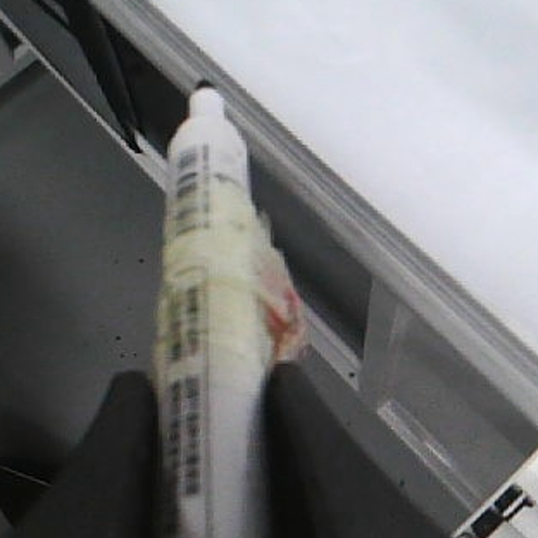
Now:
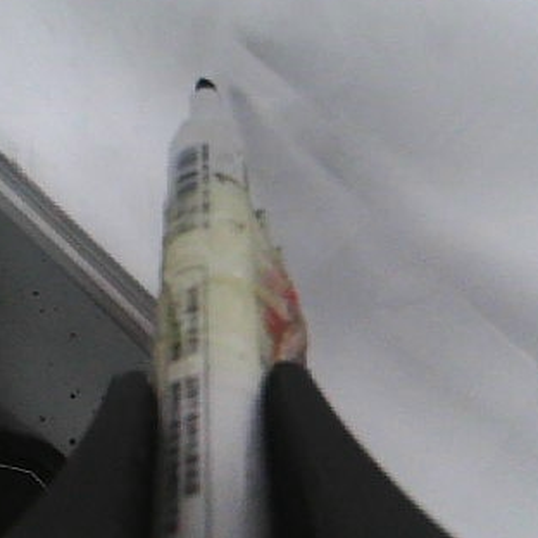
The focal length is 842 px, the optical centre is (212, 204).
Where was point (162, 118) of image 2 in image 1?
out of view
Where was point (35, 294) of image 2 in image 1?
[117, 339]
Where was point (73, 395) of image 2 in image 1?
hidden
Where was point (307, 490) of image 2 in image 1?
on the gripper
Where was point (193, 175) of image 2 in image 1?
moved
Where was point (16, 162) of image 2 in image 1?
out of view
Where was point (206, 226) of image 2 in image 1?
moved
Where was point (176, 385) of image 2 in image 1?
on the gripper
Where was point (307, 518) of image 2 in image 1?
on the gripper
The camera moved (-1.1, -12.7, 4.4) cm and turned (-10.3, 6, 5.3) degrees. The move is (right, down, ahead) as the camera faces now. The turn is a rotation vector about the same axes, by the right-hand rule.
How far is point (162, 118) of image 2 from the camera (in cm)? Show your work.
Same point in image 1: out of view, so can't triangulate
Depth ≈ 21.9 cm
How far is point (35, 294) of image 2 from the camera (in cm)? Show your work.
Same point in image 1: (117, 339)
Lens distortion: small
With the camera's turn undone = (117, 339) rotated by (10.3, -6, -5.3) degrees = (34, 200)
Shift in y = 200 − 294 = -94 px
Pixels from centre = 200 − 204 = -4 px
Depth = (focal length × move down − pixels from centre × move ahead) ÷ shift = (842 × (-12.7) − (-4) × 4.4) ÷ (-94) = (-10693.4 − (-17.6)) ÷ (-94) = -10675.8 ÷ (-94) = 113.6 cm
